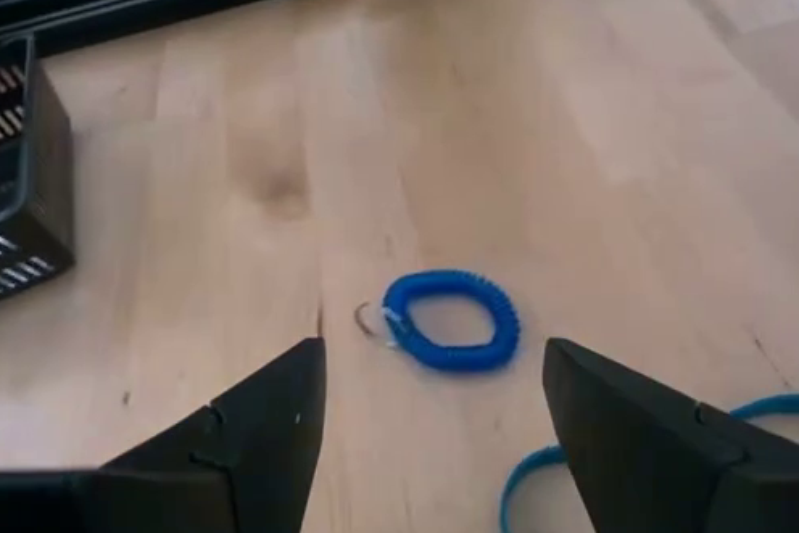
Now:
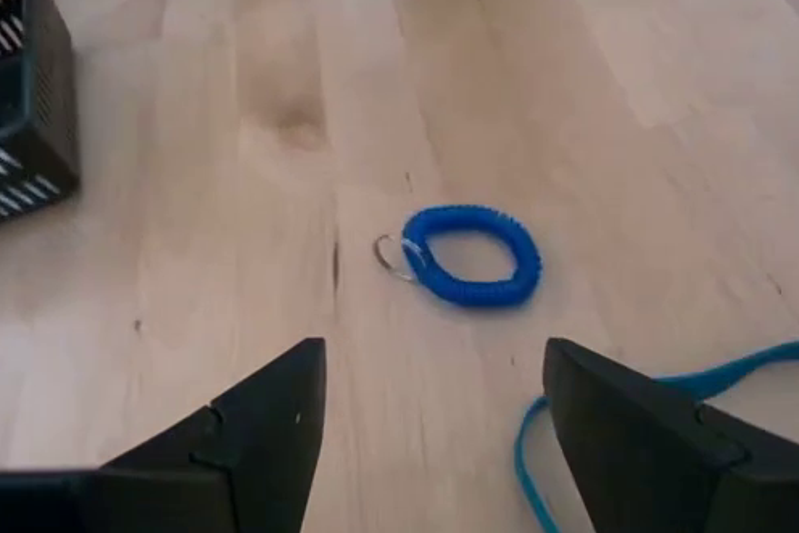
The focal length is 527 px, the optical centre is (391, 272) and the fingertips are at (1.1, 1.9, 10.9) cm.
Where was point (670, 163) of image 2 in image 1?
[642, 221]
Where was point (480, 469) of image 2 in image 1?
out of view
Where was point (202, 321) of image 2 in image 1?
[189, 392]
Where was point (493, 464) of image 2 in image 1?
[478, 531]
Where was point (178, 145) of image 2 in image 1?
[169, 219]
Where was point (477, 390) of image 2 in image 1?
[461, 456]
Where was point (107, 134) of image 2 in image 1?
[101, 211]
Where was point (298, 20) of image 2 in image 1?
[285, 97]
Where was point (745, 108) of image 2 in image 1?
[708, 166]
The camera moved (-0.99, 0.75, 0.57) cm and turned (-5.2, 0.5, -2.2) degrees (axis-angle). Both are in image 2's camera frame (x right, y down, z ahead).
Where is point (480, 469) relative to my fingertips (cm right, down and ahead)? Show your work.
Match in image 1: out of view, so can't triangulate
Depth: about 17.7 cm
Right of the camera = (x - centre x) * depth / focal length = (480 - 391) * 17.7 / 527 = 3.0 cm
Down from the camera = (y - centre y) * depth / focal length = (469 - 272) * 17.7 / 527 = 6.6 cm
From the fingertips = (right, down, depth) - fingertips = (3.0, 6.6, 17.7) - (1.1, 1.9, 10.9) = (1.9, 4.7, 6.8) cm
Would closing now pinch that exact spot? no
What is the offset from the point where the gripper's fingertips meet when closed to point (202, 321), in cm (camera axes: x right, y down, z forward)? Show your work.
Match in image 1: (189, 392)
Lens distortion: small
Without the rotation = (189, 392) rotated by (5.2, -0.5, 2.2) degrees = (183, 335)
Parallax in x = 183 - 202 = -19 px
Pixels from centre = 183 - 391 = -208 px
Depth = (focal length * move right - pixels from centre * move ahead) / parallax = (527 * (-0.99) - (-208) * 0.57) / (-19) = (-521.73 - (-118.56)) / (-19) = -403.17 / (-19) = 21.2 cm
Right of the camera = (x - centre x) * depth / focal length = (202 - 391) * 21.2 / 527 = -7.6 cm
Down from the camera = (y - centre y) * depth / focal length = (321 - 272) * 21.2 / 527 = 2.0 cm
From the fingertips = (right, down, depth) - fingertips = (-7.6, 2.0, 21.2) - (1.1, 1.9, 10.9) = (-8.7, 0.1, 10.3) cm
Would closing now pinch that exact spot? no
